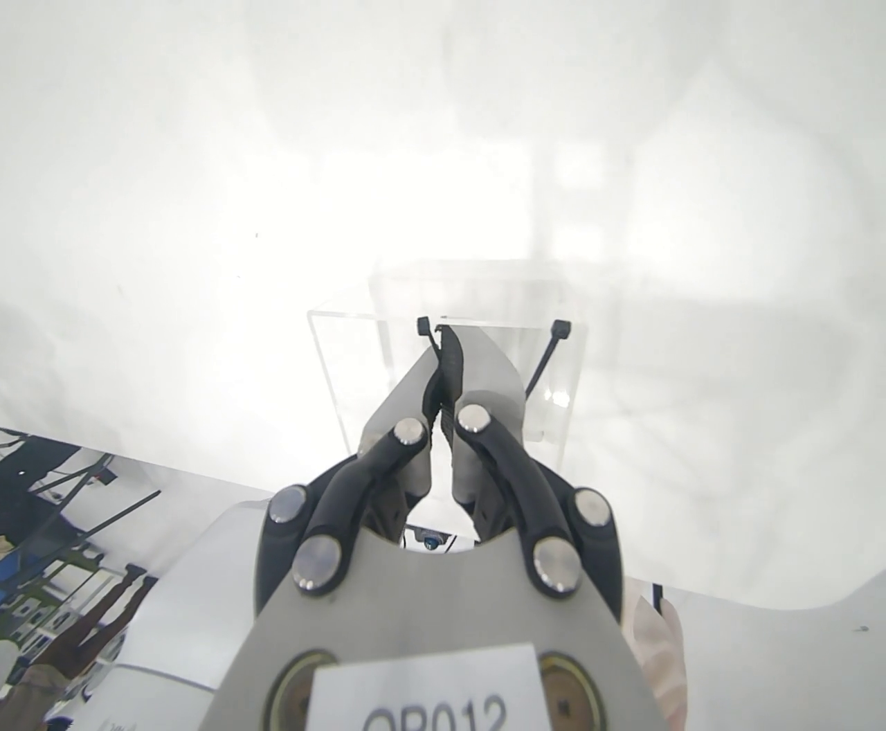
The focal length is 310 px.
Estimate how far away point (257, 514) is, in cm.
47.3
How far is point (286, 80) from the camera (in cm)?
11.0
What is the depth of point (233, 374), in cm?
20.4
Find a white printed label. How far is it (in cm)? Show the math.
Position in the image: (490, 689)
Edges: (312, 687), (542, 687)
Apparent span = 542 - 312 = 230 px
Real span ≈ 3.3 cm
Depth = focal length · real span / apparent span = 310 · 3.3 / 230 = 4.4 cm
